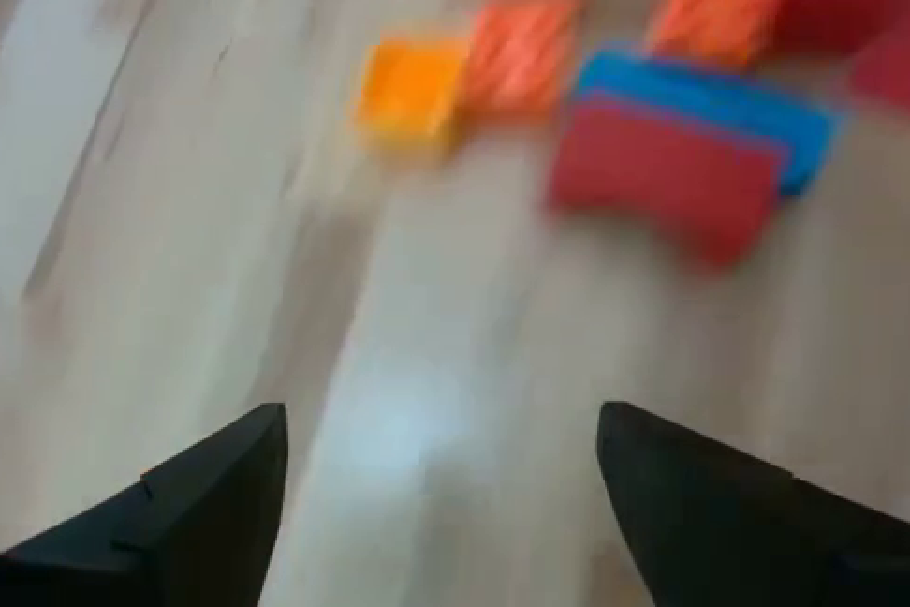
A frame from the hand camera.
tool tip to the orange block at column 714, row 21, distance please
0.165 meters.
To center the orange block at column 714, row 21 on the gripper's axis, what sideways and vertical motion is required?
Right: 0.091 meters, up: 0.081 meters.
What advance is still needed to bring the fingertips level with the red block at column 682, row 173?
0.077 meters.
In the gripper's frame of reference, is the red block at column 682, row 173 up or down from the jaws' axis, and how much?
Up: 0.038 meters.
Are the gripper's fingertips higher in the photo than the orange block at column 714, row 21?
No.
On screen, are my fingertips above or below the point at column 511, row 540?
Above.
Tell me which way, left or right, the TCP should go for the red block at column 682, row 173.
Right.
